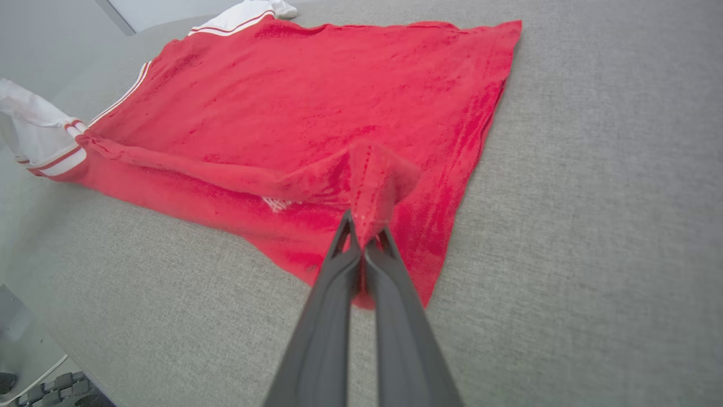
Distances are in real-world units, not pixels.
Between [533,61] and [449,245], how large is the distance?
16.9 centimetres

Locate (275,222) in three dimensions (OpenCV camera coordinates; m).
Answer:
(-0.056, 0.016, 0.185)

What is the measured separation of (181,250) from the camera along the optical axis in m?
0.20

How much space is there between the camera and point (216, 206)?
0.674ft

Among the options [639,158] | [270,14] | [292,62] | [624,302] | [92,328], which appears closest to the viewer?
[624,302]

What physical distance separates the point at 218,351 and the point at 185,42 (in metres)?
0.39

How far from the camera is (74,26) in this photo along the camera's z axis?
0.77m

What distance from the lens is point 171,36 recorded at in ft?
1.50

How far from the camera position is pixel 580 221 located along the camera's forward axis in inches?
5.70

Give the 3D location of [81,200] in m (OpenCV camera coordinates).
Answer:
(-0.279, 0.003, 0.266)

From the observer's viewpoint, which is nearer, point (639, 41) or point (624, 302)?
point (624, 302)

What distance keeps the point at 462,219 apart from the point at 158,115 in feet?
1.06

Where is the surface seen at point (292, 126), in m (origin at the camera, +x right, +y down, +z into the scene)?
(-0.056, -0.059, 0.228)

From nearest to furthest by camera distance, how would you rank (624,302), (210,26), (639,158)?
(624,302) → (639,158) → (210,26)

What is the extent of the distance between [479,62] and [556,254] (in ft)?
0.52

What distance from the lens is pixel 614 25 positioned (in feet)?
0.72

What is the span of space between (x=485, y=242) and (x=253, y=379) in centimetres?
15.1

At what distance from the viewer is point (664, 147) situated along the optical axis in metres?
0.15

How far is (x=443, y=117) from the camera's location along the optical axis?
197mm

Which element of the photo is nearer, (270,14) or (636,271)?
(636,271)

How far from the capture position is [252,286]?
0.575ft

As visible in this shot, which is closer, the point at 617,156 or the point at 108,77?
the point at 617,156

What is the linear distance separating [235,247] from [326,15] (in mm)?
310
